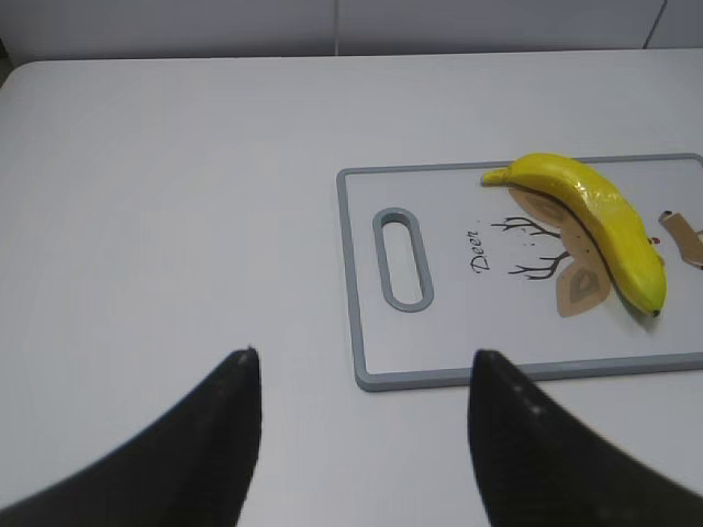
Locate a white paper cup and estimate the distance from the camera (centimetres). not visible
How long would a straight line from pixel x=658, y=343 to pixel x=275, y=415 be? ~27.7cm
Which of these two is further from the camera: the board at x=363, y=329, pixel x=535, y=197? pixel x=535, y=197
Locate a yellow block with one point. no yellow block in view
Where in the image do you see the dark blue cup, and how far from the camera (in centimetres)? not found
